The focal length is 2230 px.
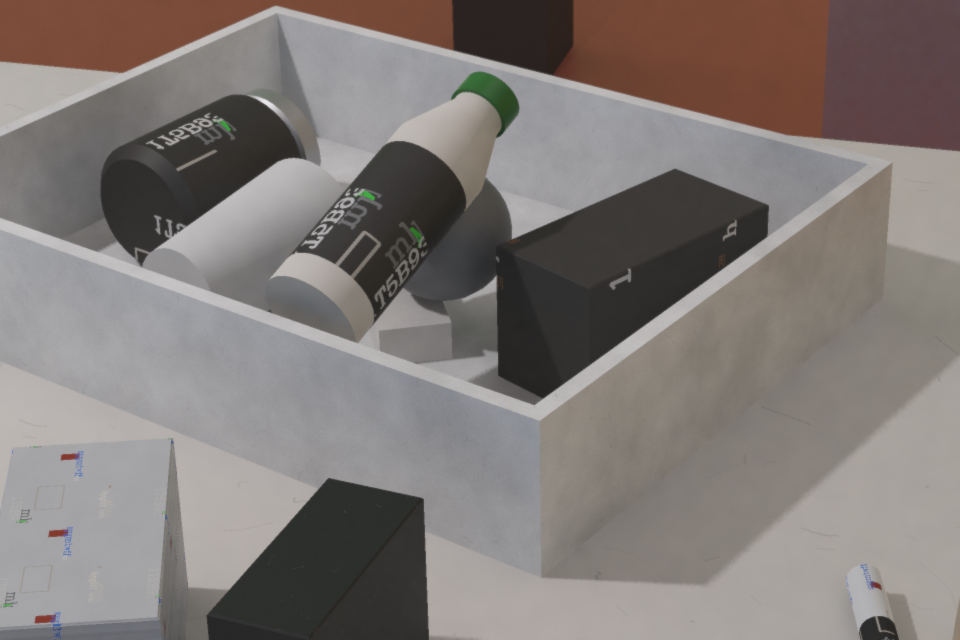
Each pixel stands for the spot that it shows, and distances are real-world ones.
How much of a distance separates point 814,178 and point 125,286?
348mm

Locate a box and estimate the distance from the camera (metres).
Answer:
(612, 272), 1.000 metres

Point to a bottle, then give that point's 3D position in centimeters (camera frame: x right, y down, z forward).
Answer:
[393, 213], at (-3.8, -4.7, 98.4)

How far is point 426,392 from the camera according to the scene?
91.5 centimetres

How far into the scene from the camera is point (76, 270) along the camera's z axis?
3.360ft

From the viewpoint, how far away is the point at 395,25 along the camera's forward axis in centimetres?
381.3

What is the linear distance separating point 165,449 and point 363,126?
0.449 metres

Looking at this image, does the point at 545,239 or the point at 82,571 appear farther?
the point at 545,239

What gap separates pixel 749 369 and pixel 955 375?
10.7 cm

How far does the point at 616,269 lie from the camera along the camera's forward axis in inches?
39.46

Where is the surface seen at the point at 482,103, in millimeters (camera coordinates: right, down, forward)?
(1, -101, 1038)

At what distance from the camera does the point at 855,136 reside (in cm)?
249.7

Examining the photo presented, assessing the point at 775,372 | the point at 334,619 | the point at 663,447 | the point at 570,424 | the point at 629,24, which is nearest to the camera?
the point at 334,619

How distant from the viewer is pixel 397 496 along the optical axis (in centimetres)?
84.3

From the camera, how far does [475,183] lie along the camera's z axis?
40.10 inches

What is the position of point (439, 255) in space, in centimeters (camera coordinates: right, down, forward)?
(-1.9, -3.0, 104.9)

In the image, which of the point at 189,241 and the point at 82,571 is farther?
the point at 189,241

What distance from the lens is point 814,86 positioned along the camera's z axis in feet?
11.598

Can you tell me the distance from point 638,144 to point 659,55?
8.284 feet
